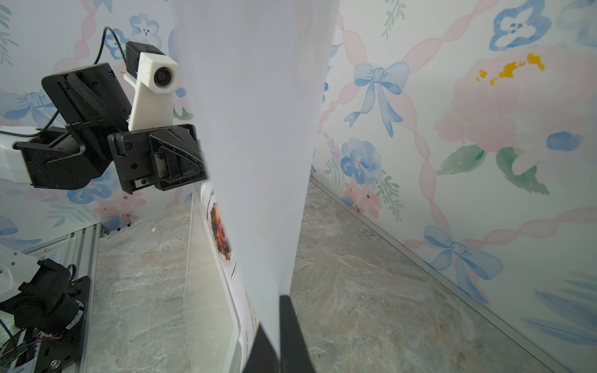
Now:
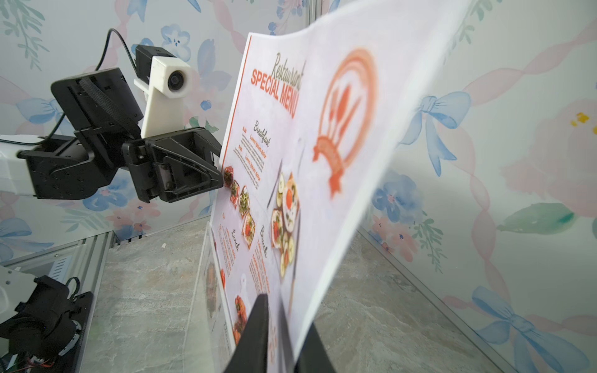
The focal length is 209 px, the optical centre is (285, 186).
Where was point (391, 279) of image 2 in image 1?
[361, 233]
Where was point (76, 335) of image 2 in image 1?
[79, 311]
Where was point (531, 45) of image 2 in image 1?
[445, 18]
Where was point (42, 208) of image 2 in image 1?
[27, 205]
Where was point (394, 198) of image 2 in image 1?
[360, 163]
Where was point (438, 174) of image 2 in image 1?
[391, 135]
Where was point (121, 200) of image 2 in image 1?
[106, 191]
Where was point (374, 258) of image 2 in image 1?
[347, 219]
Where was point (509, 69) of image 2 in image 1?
[432, 39]
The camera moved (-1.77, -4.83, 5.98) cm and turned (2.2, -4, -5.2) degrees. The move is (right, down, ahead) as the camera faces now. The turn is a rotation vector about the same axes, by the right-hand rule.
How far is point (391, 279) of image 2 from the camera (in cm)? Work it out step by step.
Same point in image 1: (361, 233)
Lens distortion: small, but non-square pixels can throw off triangulation
Depth by eye ~ 53.5 cm
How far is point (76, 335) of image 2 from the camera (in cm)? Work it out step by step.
Same point in image 1: (79, 311)
Lens distortion: small, but non-square pixels can throw off triangulation
Depth by eye ~ 42.6 cm
